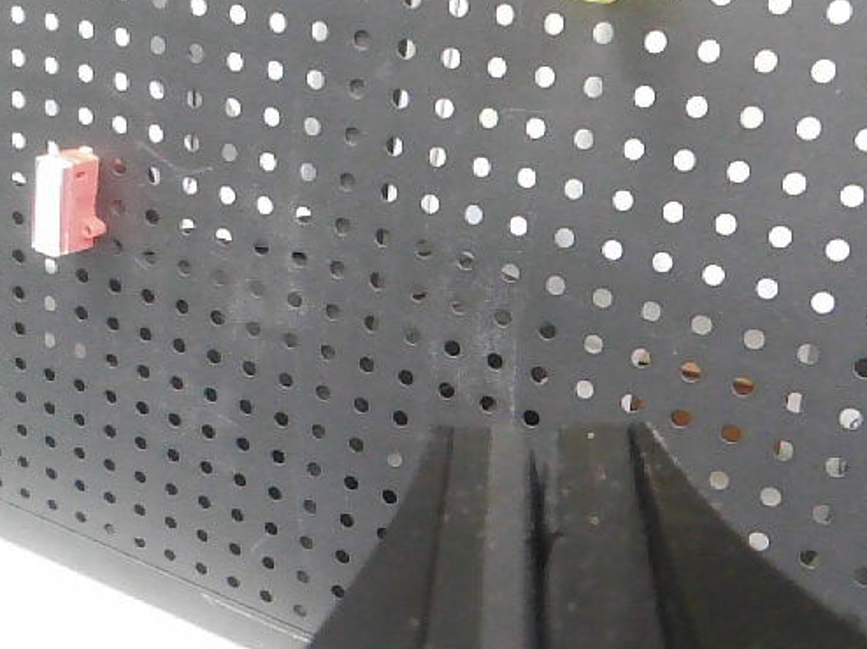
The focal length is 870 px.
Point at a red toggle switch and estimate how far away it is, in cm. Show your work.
Pixel: (67, 178)
Edge pixels: (68, 254), (73, 149)
Size in the image = √((73 − 68)² + (254 − 149)²) = 105 px
Real size ≈ 4.0 cm
Distance from the camera = focal length × real size ÷ size in the image = 870 × 4.0 ÷ 105 = 33.1 cm
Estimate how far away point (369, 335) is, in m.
0.313
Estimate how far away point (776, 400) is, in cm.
26.8
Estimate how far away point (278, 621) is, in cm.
35.8
